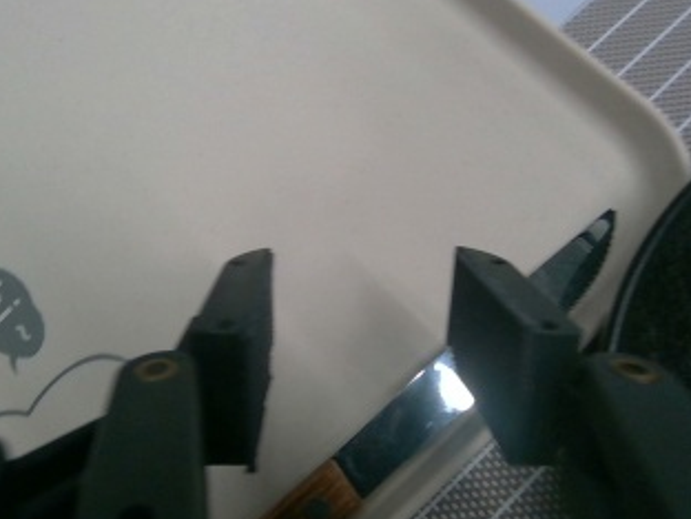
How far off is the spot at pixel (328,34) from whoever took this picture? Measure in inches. Estimated at 6.5 in.
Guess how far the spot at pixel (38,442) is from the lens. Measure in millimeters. 128 mm.
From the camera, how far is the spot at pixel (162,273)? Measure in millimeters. The spot at pixel (162,273) sits about 142 mm away.
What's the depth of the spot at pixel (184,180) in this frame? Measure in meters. 0.150 m or so.
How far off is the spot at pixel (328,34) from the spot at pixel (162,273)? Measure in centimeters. Approximately 9.8 cm.
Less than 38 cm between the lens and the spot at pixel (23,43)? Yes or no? yes
